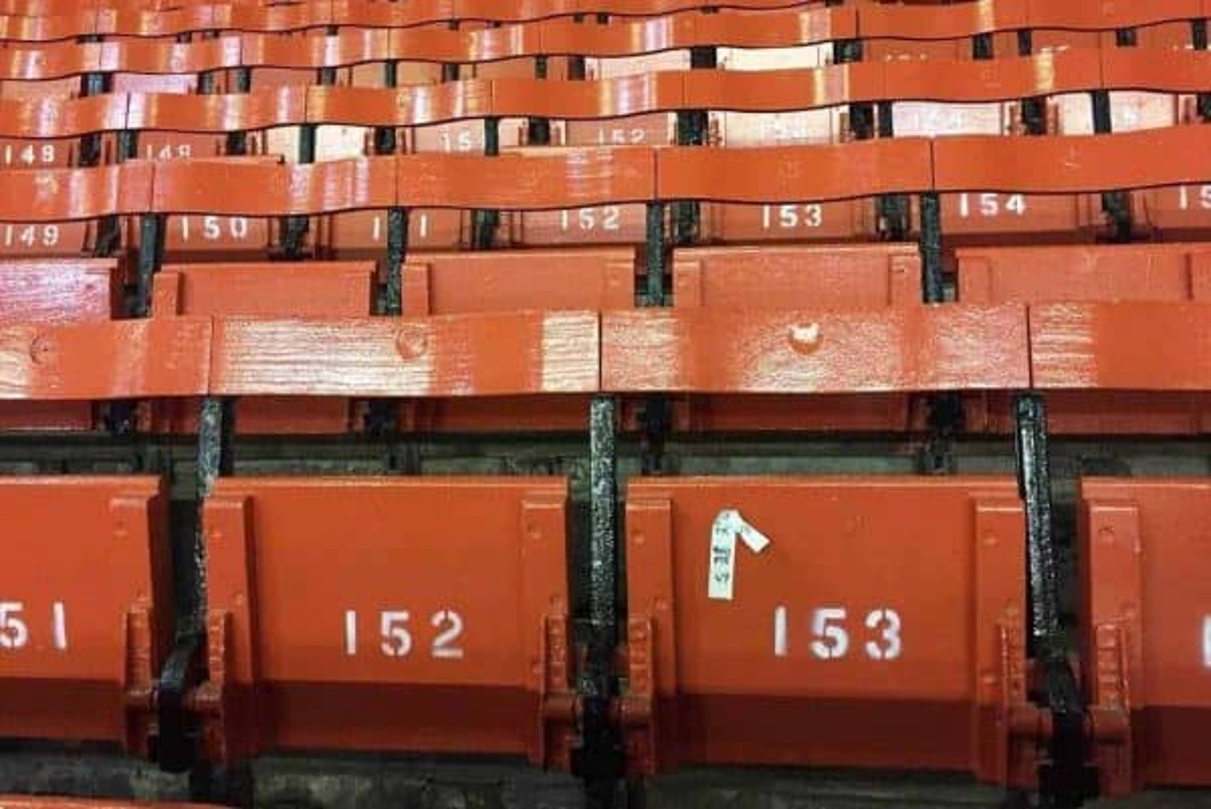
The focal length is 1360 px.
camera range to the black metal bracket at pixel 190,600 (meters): 1.6
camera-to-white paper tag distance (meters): 1.4
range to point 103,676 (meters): 1.5
